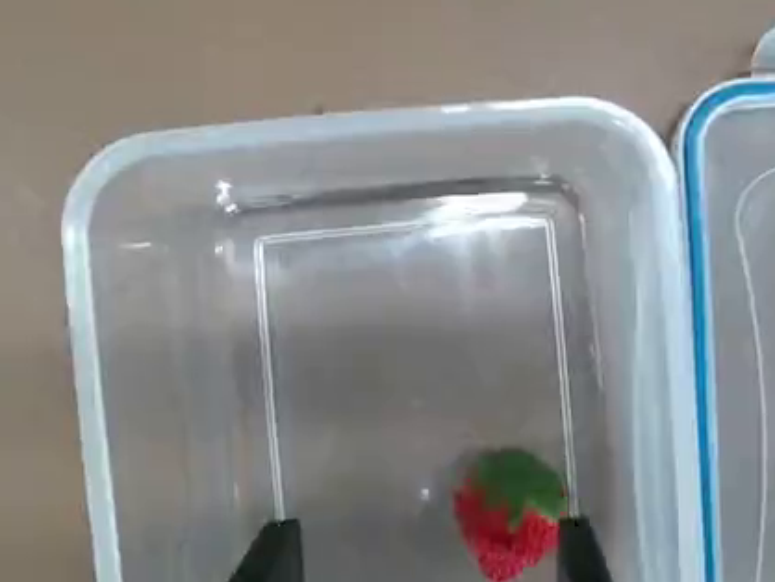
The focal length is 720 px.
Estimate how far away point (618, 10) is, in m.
0.209
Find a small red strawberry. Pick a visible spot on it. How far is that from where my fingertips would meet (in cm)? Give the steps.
Where the fingertips would meet: at (434, 543), depth ≈ 15.6 cm
Small red strawberry: at (507, 525), depth ≈ 19.9 cm
Ahead = object depth − fingertip depth = 19.9 − 15.6 = 4.3 cm
Right of the fingertips ≈ 1.8 cm
Down from the fingertips ≈ 1.0 cm
Straight-line distance = √(ahead² + right² + down²) = √(4.3² + 1.8² + 1.0²) = 4.8 cm
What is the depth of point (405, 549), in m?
0.219
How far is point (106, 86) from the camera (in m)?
0.212
